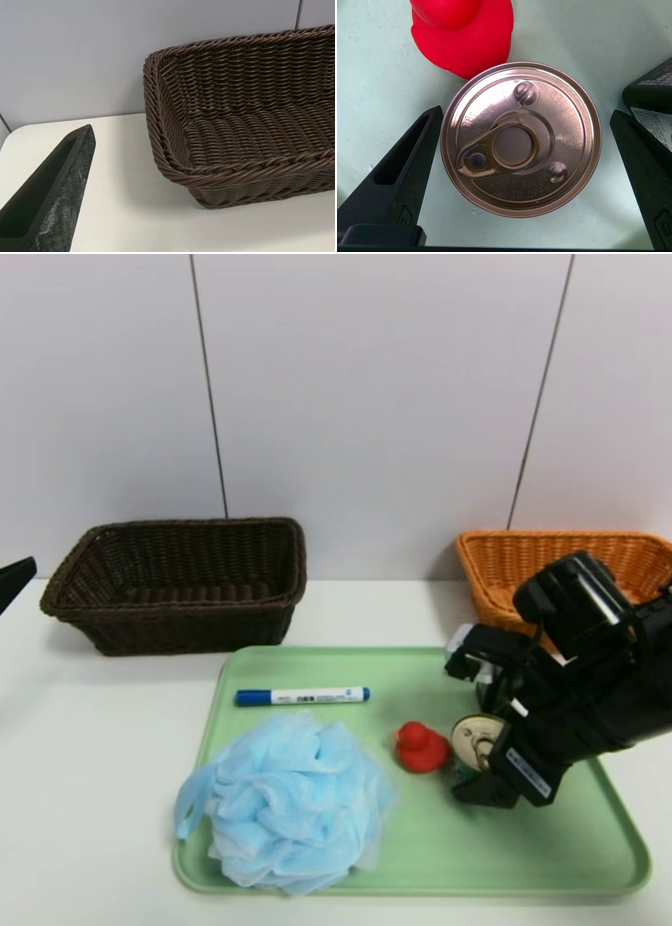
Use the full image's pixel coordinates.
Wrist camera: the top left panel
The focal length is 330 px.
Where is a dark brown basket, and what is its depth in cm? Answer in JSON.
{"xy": [272, 166], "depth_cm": 25.8}
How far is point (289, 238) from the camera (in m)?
0.322
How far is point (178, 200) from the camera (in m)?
0.363
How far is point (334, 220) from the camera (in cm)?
33.2
